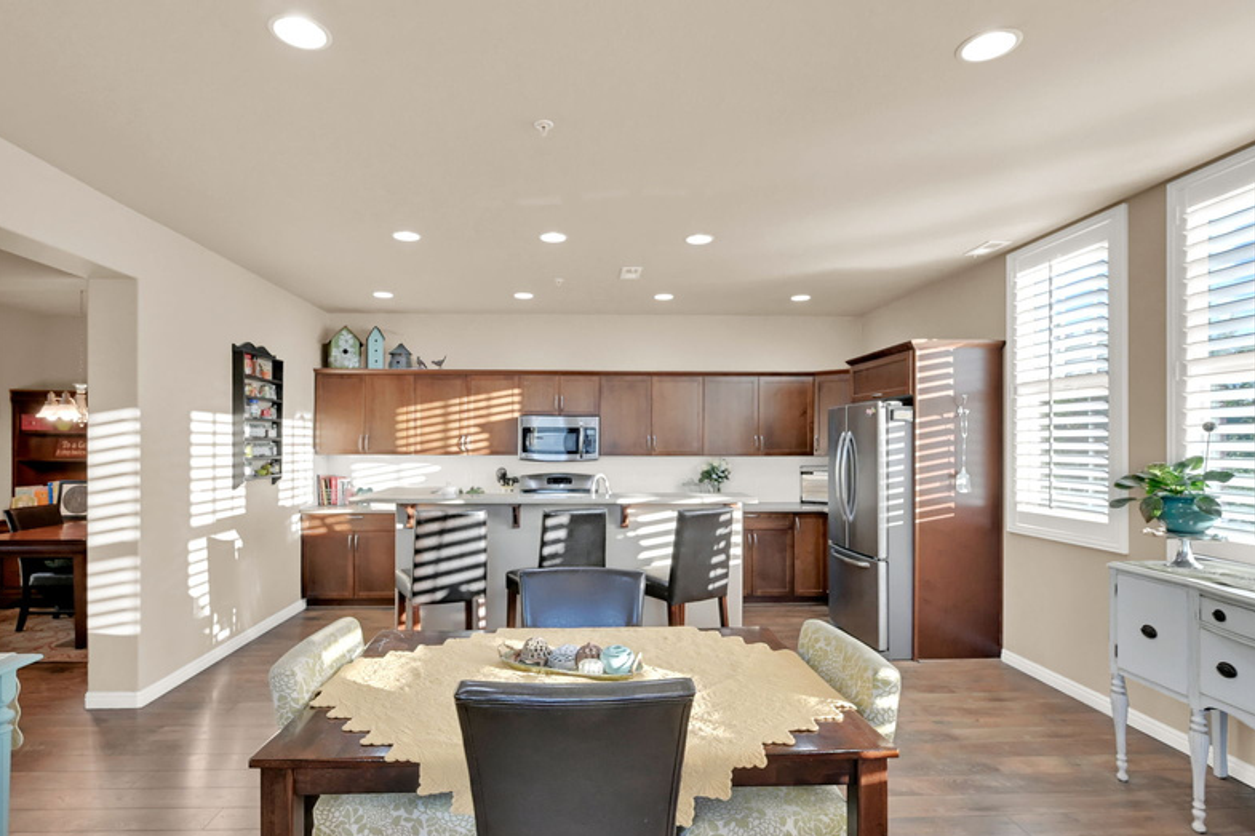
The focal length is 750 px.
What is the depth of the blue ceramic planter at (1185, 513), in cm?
302.3
